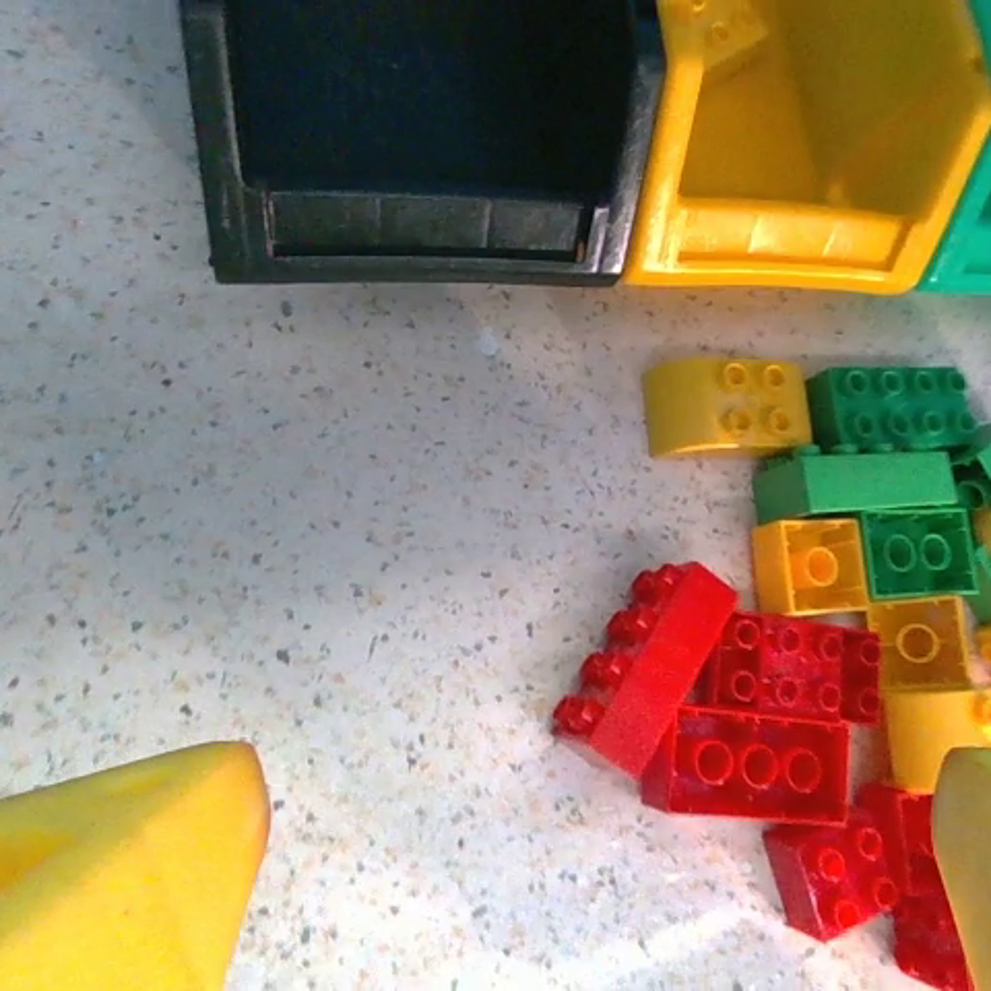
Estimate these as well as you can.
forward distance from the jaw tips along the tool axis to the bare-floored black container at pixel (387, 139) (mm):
223
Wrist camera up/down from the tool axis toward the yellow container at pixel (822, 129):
up
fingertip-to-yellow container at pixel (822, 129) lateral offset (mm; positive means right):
90
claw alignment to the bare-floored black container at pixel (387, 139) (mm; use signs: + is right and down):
(-72, -57)
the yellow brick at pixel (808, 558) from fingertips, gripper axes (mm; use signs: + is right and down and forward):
(71, 71, 167)
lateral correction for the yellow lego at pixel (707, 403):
right
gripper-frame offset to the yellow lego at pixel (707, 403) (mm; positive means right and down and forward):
(36, 23, 189)
